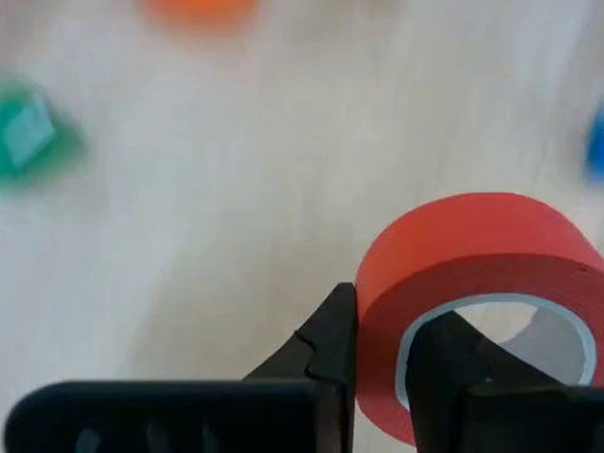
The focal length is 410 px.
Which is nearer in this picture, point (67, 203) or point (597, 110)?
point (67, 203)

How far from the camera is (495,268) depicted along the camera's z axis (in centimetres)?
7.1

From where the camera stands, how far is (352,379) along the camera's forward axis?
7.5 cm

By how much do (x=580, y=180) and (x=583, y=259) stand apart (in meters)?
0.181

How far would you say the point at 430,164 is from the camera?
0.205 m

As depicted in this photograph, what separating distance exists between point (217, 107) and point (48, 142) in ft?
0.233

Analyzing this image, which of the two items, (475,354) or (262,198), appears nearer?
(475,354)

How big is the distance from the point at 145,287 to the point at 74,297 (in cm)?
2.8

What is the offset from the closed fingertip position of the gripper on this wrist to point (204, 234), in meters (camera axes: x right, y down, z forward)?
(-0.063, -0.016, 0.080)

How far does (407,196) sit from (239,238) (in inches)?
3.32

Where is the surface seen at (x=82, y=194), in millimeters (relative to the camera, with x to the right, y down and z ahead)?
(-95, -14, 186)

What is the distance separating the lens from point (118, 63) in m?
0.197

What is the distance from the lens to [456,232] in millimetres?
77

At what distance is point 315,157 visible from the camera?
19.9 centimetres

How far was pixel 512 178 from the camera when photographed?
0.209m

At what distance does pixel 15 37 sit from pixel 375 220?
184 mm

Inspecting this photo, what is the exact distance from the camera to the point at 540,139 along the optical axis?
21.5 centimetres

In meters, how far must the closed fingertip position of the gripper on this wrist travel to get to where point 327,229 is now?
0.088

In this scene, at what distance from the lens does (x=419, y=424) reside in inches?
3.17

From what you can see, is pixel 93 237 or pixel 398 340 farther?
pixel 93 237

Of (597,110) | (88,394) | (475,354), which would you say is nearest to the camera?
(88,394)

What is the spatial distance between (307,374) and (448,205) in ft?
0.154

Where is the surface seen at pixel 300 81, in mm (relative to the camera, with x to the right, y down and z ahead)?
(0, -73, 205)

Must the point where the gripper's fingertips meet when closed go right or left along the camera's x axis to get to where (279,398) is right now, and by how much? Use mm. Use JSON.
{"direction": "left", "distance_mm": 21}

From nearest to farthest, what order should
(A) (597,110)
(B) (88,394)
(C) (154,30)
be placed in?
(B) (88,394)
(C) (154,30)
(A) (597,110)

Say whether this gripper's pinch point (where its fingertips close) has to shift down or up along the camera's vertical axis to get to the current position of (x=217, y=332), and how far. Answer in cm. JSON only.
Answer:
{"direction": "down", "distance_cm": 2.6}

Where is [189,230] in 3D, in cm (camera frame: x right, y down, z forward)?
(-5.0, 0.2, 18.7)
